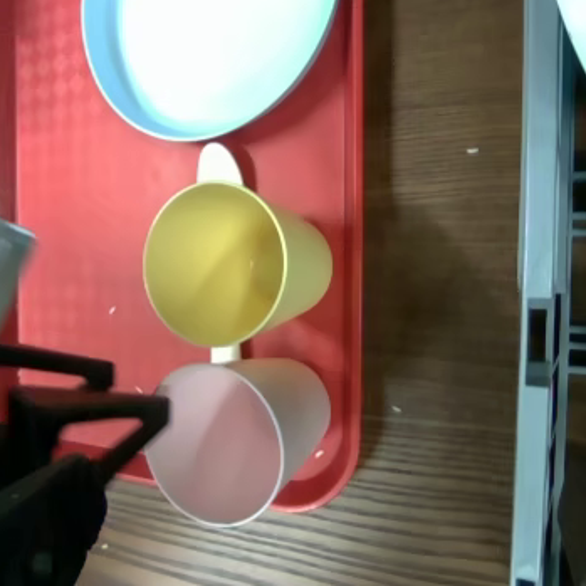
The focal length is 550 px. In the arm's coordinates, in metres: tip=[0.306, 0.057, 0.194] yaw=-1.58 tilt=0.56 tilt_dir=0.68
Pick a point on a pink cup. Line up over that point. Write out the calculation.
Pink cup: at (235, 444)
Going straight down, the gripper lands at: (470, 347)
Gap right in the picture ~ -0.116 m
Gap up in the picture ~ -0.053 m
Picture right, in the arm's axes = (cos(yaw), sin(yaw)) = (cos(-1.58), sin(-1.58)) = (-0.009, -1.000)
Picture up, in the arm's axes = (-sin(yaw), cos(yaw)) = (1.000, -0.009)
Move = gap right * picture right + gap up * picture up = -0.116 * (-0.009, -1.000) + (-0.053) * (1.000, -0.009) = (-0.052, 0.116) m
Target = tip + move = (0.306, 0.057) + (-0.052, 0.116) = (0.254, 0.173) m
Distance to move = sqrt((-0.052)**2 + 0.116**2) = 0.127 m
Lined up to begin with (within 0.02 m)? 0.127 >= 0.02, so no
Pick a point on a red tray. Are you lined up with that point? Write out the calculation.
Red tray: at (86, 177)
Going straight down, the gripper lands at: (470, 347)
Gap right in the picture ~ -0.267 m
Gap up in the picture ~ 0.107 m
Picture right, in the arm's axes = (cos(yaw), sin(yaw)) = (cos(-1.58), sin(-1.58)) = (-0.009, -1.000)
Picture up, in the arm's axes = (-sin(yaw), cos(yaw)) = (1.000, -0.009)
Move = gap right * picture right + gap up * picture up = -0.267 * (-0.009, -1.000) + 0.107 * (1.000, -0.009) = (0.109, 0.266) m
Target = tip + move = (0.306, 0.057) + (0.109, 0.266) = (0.415, 0.323) m
Distance to move = sqrt(0.109**2 + 0.266**2) = 0.287 m
Lined up (within 0.02 m)? 0.287 >= 0.02, so no
